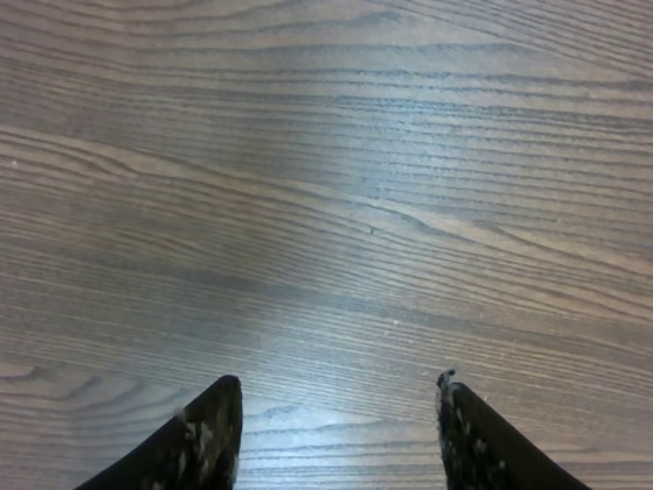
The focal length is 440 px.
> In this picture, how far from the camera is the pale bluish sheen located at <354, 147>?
About 29.3 centimetres
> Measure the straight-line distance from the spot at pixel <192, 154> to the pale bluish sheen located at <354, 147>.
About 10.5 centimetres
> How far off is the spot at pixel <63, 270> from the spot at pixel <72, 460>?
About 14.5 centimetres
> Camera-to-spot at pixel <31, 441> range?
About 32.6 centimetres
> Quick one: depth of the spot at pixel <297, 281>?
About 31.0 centimetres
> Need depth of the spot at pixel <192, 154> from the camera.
About 28.9 centimetres
